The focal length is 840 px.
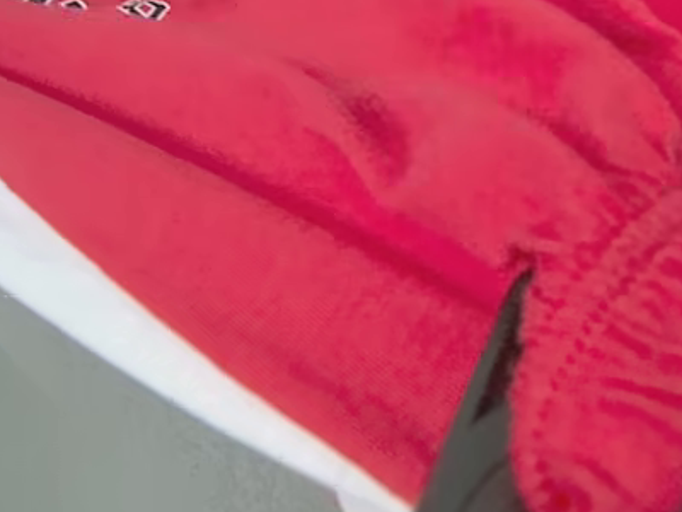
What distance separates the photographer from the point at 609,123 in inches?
5.67

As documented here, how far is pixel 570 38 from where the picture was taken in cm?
15.5

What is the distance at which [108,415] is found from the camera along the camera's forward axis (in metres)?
0.309

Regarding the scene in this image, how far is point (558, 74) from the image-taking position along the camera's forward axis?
0.155m

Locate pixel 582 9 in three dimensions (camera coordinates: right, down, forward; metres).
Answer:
(0.048, -0.050, 0.162)

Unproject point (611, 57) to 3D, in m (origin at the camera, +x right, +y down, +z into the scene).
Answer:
(0.050, -0.037, 0.148)

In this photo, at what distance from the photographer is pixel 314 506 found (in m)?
0.229

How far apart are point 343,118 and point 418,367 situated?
5.2 centimetres

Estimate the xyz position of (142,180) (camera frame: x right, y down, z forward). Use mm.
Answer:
(-37, -15, 176)

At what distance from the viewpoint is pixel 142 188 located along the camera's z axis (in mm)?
175

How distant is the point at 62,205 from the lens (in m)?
0.177

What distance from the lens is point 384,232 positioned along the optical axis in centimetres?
15.9

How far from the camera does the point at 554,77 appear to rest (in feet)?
0.508
